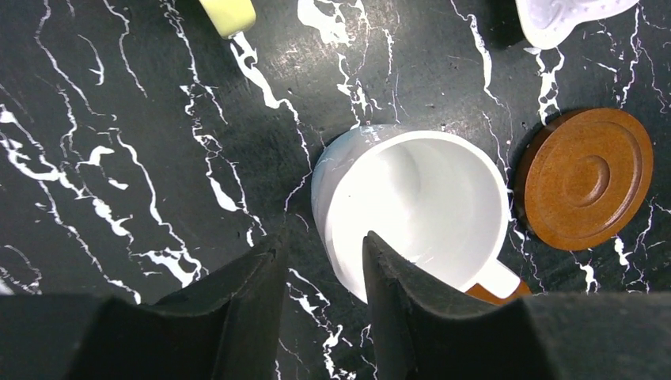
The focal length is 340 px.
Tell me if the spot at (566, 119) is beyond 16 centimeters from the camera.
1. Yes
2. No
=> 1
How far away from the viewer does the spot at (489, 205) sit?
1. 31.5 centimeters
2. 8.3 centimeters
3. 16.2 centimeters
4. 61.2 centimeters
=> 3
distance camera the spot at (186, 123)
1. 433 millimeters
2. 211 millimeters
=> 2
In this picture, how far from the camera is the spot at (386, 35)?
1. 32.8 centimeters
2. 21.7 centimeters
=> 2
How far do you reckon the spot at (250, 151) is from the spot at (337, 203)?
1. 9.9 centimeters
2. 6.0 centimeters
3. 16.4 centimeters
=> 1
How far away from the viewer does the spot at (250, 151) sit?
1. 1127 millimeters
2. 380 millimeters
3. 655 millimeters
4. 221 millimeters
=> 4
